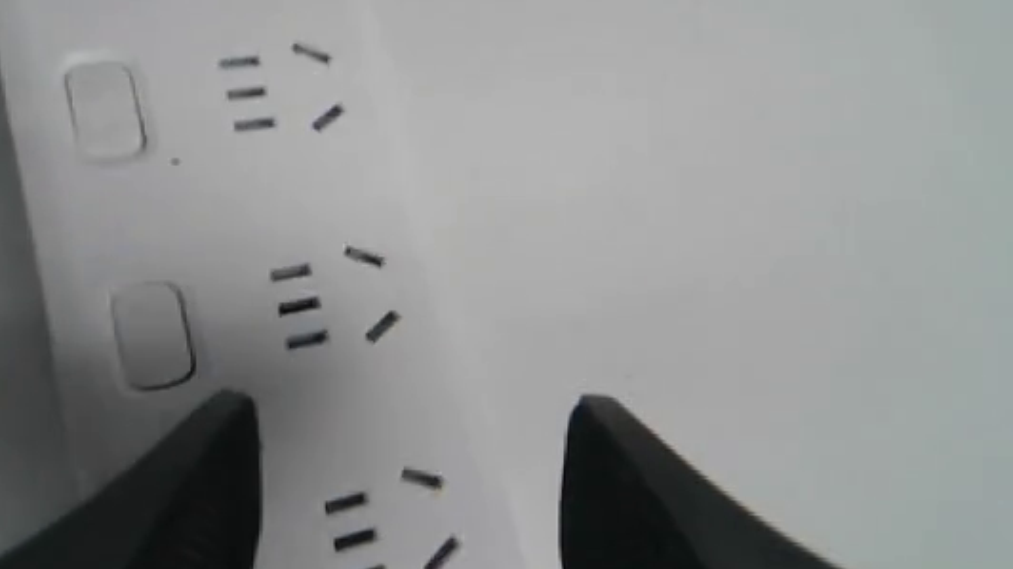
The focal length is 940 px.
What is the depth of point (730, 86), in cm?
25.0
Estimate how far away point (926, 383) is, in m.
0.245
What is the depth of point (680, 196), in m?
0.237
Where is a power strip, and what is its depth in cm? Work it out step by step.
Pixel: (206, 145)
Edges: (54, 343), (413, 244)
Apparent span = √((413 − 54)² + (343 − 244)²) = 372 px
True span ≈ 6.7 cm
Depth = focal length × true span ÷ apparent span = 940 × 6.7 ÷ 372 = 16.9 cm
